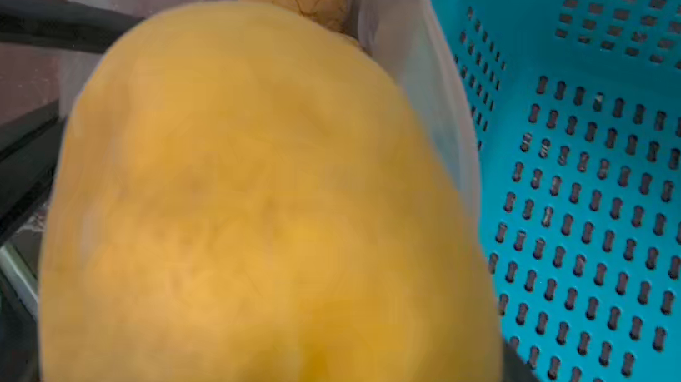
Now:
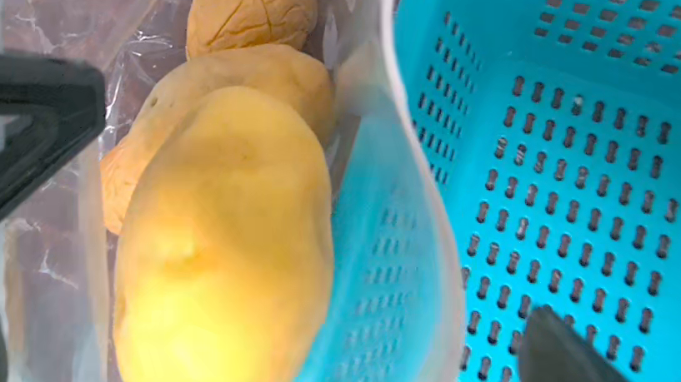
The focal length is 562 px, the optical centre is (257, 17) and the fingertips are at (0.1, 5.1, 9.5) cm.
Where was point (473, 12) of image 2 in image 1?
[495, 12]
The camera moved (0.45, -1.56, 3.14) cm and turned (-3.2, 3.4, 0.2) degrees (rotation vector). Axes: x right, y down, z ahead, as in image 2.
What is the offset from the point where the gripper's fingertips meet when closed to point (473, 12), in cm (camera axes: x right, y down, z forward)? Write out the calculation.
Same point in image 1: (495, 12)
Lens distortion: small
Without the rotation = (495, 12) rotated by (3.2, -3.4, -0.2) degrees = (457, -20)
Parallax in y = -20 - 12 = -32 px
Pixels from centre = -20 - 17 = -37 px
Depth = (focal length · move down - pixels from centre · move ahead) / parallax = (562 · (-1.56) - (-37) · 3.14) / (-32) = (-876.72 - (-116.18)) / (-32) = -760.54 / (-32) = 23.8 cm
Right of the camera = (x - centre x) · depth / focal length = (473 - 257) · 23.8 / 562 = 9.1 cm
Down from the camera = (y - centre y) · depth / focal length = (12 - 17) · 23.8 / 562 = -0.2 cm
Offset = (right, down, depth) - fingertips = (9.1, -0.2, 23.8) - (0.1, 5.1, 9.5) = (9.0, -5.3, 14.3) cm
Between the fingers? no
